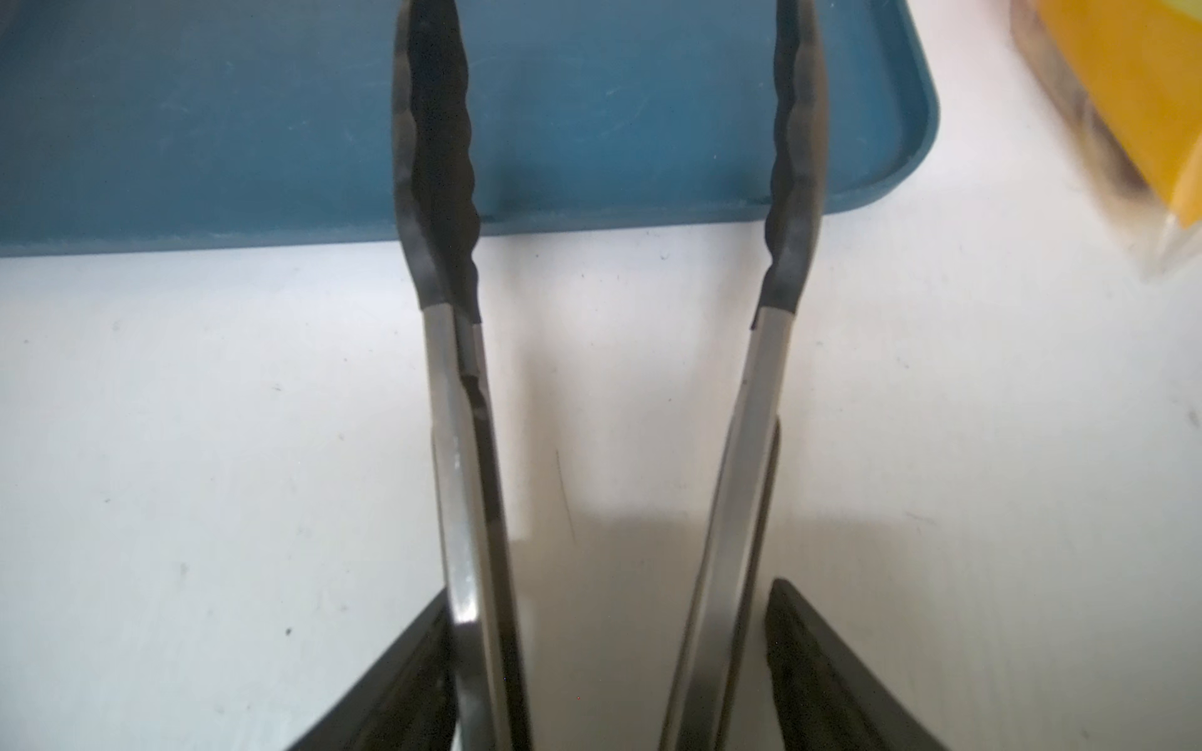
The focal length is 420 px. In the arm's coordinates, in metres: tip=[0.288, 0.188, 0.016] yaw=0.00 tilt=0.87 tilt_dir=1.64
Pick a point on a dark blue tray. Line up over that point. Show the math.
Dark blue tray: at (194, 121)
Spot straight below the gripper: (615, 604)
Gap right in the picture ≈ -0.163 m
Gap up in the picture ≈ 0.152 m
Picture right, in the arm's axes = (cos(yaw), sin(yaw)) = (cos(0.00), sin(0.00)) = (1.000, 0.000)
Picture up, in the arm's axes = (-sin(yaw), cos(yaw)) = (0.000, 1.000)
Move = gap right · picture right + gap up · picture up = -0.163 · (1.000, 0.000) + 0.152 · (0.000, 1.000) = (-0.163, 0.152) m
Target = tip + move = (0.288, 0.188) + (-0.163, 0.152) = (0.125, 0.340) m
Distance to move = √((-0.163)² + 0.152²) = 0.223 m
Lined up to begin with (within 0.02 m)? 0.223 ≥ 0.02, so no
